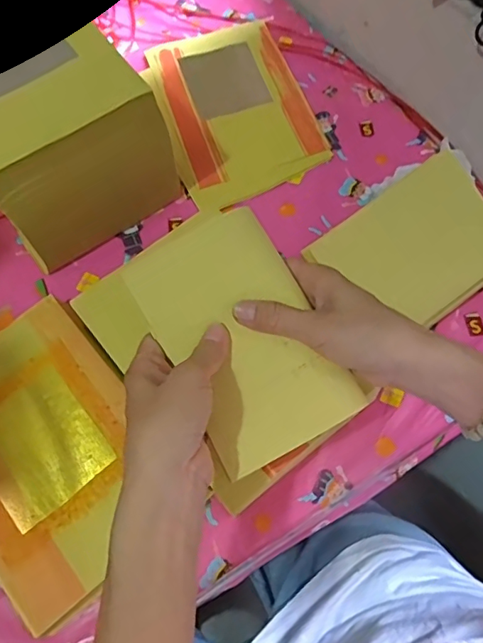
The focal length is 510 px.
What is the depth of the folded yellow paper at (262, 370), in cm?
35.3
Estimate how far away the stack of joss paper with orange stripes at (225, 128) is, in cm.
60.5
